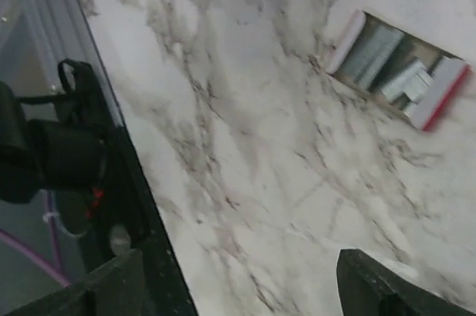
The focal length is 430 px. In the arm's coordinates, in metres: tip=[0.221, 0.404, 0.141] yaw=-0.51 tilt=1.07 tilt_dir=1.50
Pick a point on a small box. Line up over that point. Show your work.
Small box: at (391, 67)
Going straight down, the gripper lands at: (373, 240)
Offset right in the image: about 0.016 m
Offset up in the image: about 0.097 m
Image right, in the arm's axes = (cos(yaw), sin(yaw)) = (cos(-0.51), sin(-0.51)) = (0.873, -0.488)
Image up, in the arm's axes = (-sin(yaw), cos(yaw)) = (0.488, 0.873)
Move = offset right * image right + offset up * image up = 0.016 * (0.873, -0.488) + 0.097 * (0.488, 0.873) = (0.061, 0.077) m
New position = tip + move = (0.221, 0.404) + (0.061, 0.077) = (0.282, 0.481) m
Length of the move = sqrt(0.061^2 + 0.077^2) = 0.098 m
Lined up before moving (within 0.02 m)? 0.098 >= 0.02, so no
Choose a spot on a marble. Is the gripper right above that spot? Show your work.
Marble: at (276, 170)
Going straight down, the gripper lands at: (373, 240)
Offset right in the image: about -0.068 m
Offset up in the image: about 0.046 m
Image right, in the arm's axes = (cos(yaw), sin(yaw)) = (cos(-0.51), sin(-0.51)) = (0.873, -0.488)
Image up, in the arm's axes = (-sin(yaw), cos(yaw)) = (0.488, 0.873)
Move = offset right * image right + offset up * image up = -0.068 * (0.873, -0.488) + 0.046 * (0.488, 0.873) = (-0.037, 0.073) m
New position = tip + move = (0.221, 0.404) + (-0.037, 0.073) = (0.184, 0.477) m
Length of the move = sqrt((-0.037)^2 + 0.073^2) = 0.082 m
Lined up (within 0.02 m)? 0.082 >= 0.02, so no
